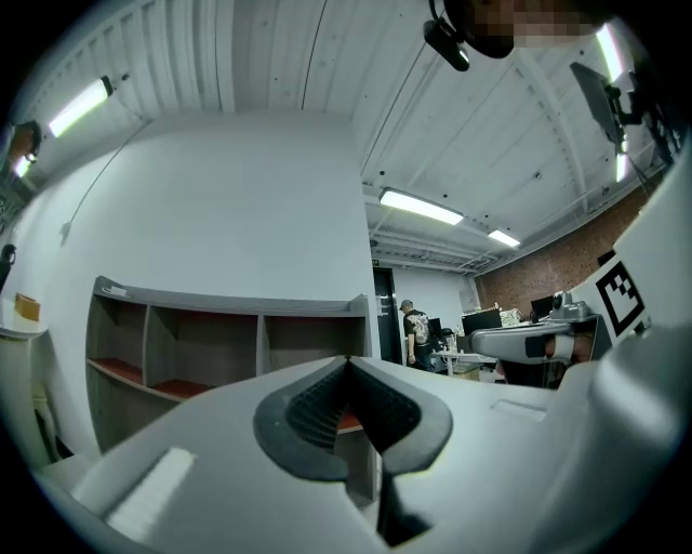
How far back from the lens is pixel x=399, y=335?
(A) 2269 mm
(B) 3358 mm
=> B
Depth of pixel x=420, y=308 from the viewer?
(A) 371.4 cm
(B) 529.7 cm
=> A
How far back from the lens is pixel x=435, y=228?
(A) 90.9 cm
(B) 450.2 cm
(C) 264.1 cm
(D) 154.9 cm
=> C
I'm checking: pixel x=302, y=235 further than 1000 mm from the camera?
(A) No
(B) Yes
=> A
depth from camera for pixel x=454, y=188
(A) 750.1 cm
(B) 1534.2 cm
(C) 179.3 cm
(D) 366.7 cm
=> C
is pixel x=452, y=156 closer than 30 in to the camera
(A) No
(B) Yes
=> A
